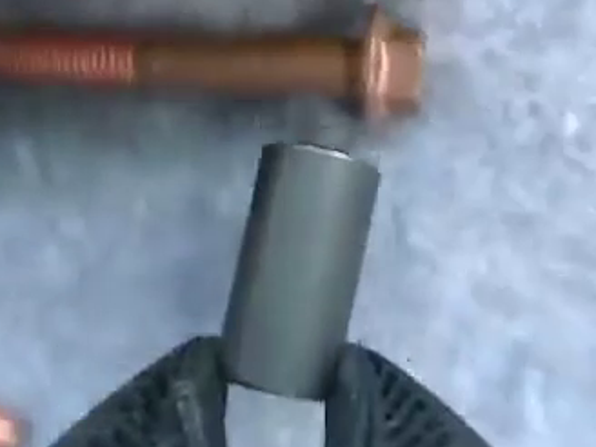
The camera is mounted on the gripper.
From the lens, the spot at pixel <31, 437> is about 6.1 in away.
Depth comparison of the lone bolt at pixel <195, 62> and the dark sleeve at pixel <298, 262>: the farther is the lone bolt.
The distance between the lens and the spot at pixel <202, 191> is 5.9 in.
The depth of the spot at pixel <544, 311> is 5.5 in.
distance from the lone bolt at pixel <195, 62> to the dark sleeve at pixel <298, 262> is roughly 1.7 in
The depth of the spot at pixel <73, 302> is 6.1 in.
